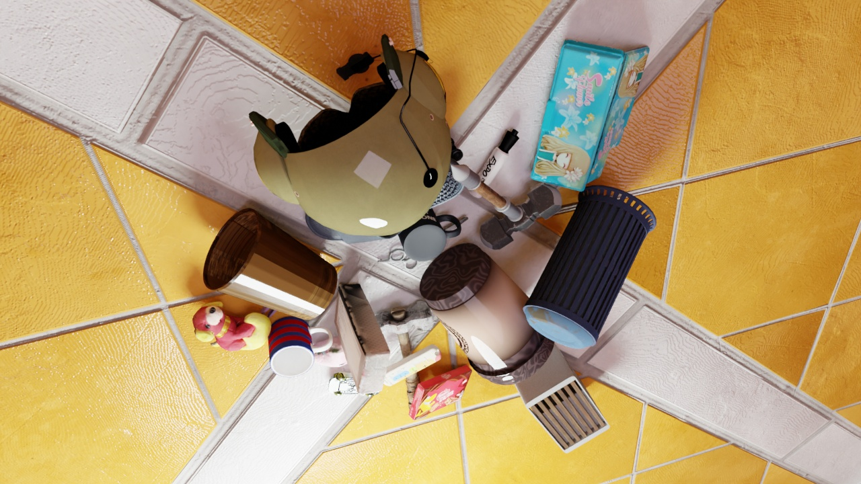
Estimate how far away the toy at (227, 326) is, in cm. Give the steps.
Edge pixels: (192, 317), (267, 338)
True size across the line of sight ≈ 13.1 cm
Size in pixels = sqrt((267 - 192)^2 + (338 - 317)^2) = 78 px
Focal length ≈ 620 px
Distance from the camera = focal length * true size / size in pixels = 620 * 13.1 / 78 = 104.1 cm
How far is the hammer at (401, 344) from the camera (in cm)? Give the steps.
Edge pixels: (381, 310), (410, 402)
True size across the line of sight ≈ 18.9 cm
Size in pixels = sqrt((410 - 381)^2 + (402 - 310)^2) = 96 px
Distance from the camera = focal length * true size / size in pixels = 620 * 18.9 / 96 = 122.1 cm
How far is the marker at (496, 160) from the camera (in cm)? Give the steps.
Edge pixels: (516, 130), (482, 181)
True size across the line of sight ≈ 10.1 cm
Size in pixels = sqrt((516 - 482)^2 + (181 - 130)^2) = 61 px
Distance from the camera = focal length * true size / size in pixels = 620 * 10.1 / 61 = 102.7 cm
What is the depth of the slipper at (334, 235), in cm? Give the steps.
Edge pixels: (313, 233), (462, 187)
True size across the line of sight ≈ 23.8 cm
Size in pixels = sqrt((462 - 313)^2 + (233 - 187)^2) = 156 px
Distance from the camera = focal length * true size / size in pixels = 620 * 23.8 / 156 = 94.6 cm
